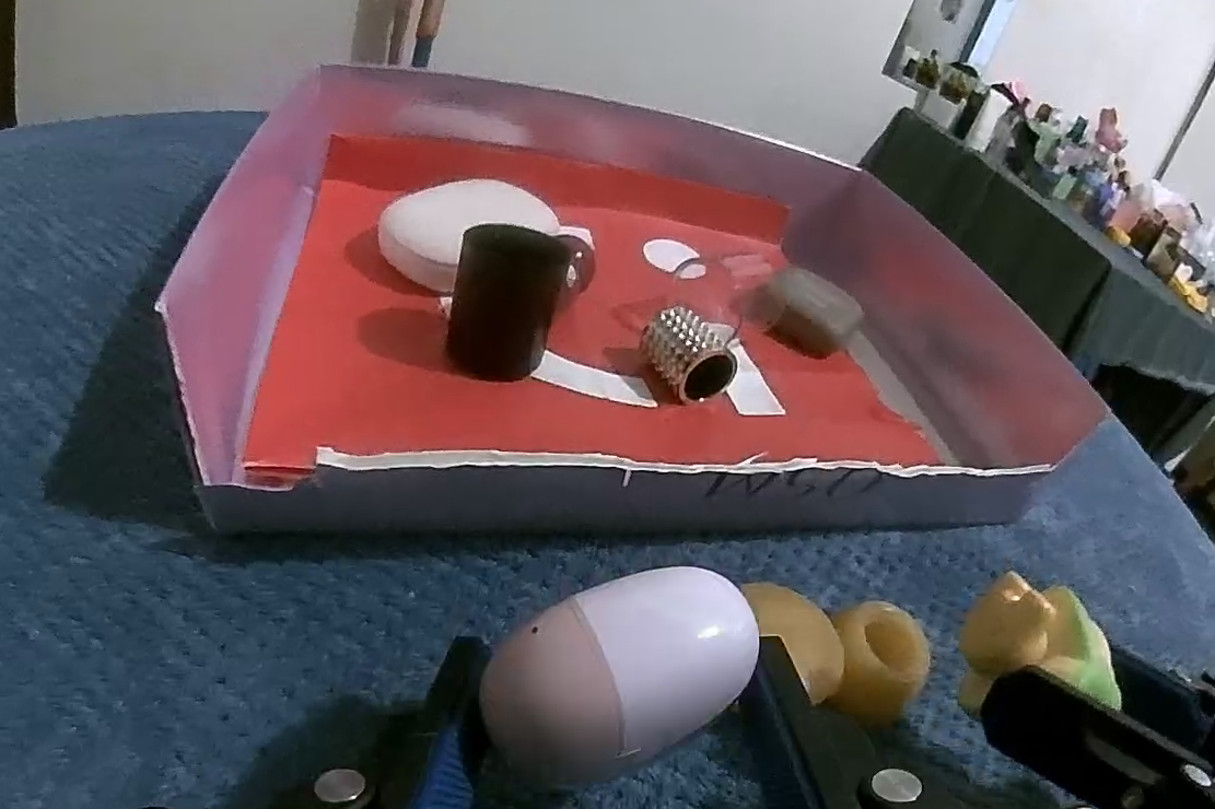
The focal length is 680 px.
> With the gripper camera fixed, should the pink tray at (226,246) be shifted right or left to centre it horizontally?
right
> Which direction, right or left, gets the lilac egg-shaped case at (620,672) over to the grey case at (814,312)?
right
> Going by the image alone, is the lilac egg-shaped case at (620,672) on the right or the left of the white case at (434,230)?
right
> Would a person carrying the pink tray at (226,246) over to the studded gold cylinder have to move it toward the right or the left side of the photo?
right
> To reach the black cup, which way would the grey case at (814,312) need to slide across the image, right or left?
left
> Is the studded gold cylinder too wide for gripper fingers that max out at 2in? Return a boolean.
false
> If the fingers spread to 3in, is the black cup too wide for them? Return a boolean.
false
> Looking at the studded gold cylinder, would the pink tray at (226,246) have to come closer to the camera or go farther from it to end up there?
farther
